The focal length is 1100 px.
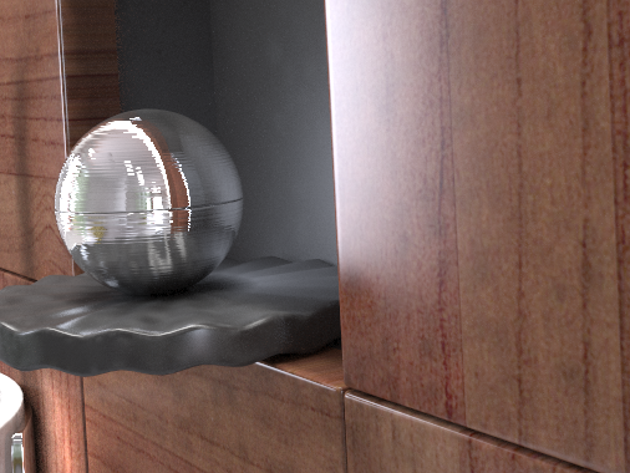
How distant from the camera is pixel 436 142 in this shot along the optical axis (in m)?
0.41

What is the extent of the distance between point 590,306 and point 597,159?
48 mm

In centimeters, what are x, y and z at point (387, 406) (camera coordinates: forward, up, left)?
(46, -7, -3)

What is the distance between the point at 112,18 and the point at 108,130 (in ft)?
0.64

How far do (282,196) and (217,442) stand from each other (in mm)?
198

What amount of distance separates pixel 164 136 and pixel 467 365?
0.23 metres

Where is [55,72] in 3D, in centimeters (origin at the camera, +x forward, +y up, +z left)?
(74, 11, 18)

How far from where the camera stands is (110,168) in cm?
56

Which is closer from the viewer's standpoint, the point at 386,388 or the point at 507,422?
the point at 507,422

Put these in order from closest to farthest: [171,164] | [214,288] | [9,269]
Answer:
[171,164] < [214,288] < [9,269]

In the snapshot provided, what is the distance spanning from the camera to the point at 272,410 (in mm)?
540

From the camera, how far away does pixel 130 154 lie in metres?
0.56

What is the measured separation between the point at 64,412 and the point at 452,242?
46 cm

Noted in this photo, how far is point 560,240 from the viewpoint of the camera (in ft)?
1.19

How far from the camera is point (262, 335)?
53cm

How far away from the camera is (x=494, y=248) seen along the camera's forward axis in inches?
15.4

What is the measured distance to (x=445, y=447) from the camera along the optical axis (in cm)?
43

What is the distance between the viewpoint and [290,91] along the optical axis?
2.33 ft

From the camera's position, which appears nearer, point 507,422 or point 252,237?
point 507,422

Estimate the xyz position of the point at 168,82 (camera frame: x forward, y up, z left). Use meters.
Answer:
(0.78, 0.11, 0.10)

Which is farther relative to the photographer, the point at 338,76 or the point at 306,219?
the point at 306,219

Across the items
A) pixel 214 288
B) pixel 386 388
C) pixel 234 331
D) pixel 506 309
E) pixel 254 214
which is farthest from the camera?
pixel 254 214

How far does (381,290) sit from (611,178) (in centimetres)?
13
